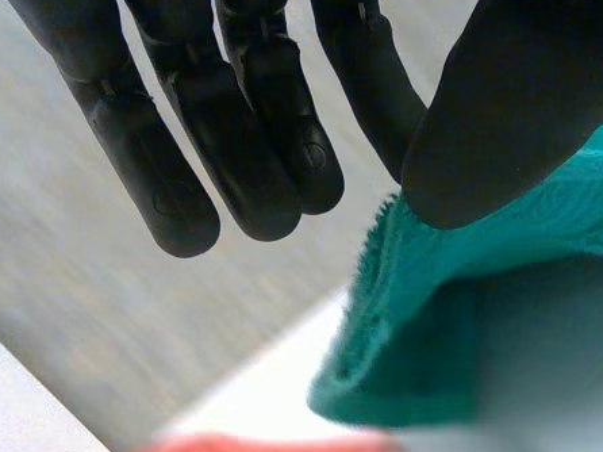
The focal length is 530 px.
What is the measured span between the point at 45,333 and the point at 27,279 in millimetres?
66

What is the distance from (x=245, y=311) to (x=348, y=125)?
10.03 inches

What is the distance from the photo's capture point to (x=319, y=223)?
64.1 centimetres

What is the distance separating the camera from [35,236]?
0.605 meters

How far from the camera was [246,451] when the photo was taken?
43.1 cm

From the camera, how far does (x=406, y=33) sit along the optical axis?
2.049 ft

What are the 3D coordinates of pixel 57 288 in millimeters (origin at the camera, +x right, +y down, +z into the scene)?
(-278, 72, 614)

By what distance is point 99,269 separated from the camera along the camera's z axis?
0.617 metres

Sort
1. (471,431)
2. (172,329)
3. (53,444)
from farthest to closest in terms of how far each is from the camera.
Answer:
(172,329)
(53,444)
(471,431)

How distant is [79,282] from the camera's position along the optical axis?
61.6 centimetres

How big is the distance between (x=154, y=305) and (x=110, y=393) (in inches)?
4.74

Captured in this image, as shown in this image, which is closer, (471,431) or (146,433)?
(471,431)

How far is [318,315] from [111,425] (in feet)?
0.926

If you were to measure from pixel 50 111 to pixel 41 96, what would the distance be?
1.8 centimetres

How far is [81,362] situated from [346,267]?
333mm

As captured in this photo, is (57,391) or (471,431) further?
(57,391)

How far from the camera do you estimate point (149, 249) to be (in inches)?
24.44

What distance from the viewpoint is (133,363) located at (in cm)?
63.4

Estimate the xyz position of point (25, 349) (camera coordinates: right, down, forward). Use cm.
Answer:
(-31.8, 14.3, 61.7)

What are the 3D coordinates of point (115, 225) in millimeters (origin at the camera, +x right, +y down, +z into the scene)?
(-211, 0, 613)

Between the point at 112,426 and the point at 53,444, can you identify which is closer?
the point at 53,444

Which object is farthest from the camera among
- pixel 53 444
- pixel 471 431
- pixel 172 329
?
pixel 172 329

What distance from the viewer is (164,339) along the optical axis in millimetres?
635
